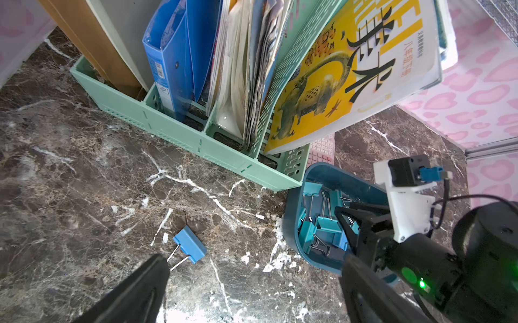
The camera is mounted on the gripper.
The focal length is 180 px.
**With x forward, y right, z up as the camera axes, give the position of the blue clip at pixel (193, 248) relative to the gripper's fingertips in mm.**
178, -90, -73

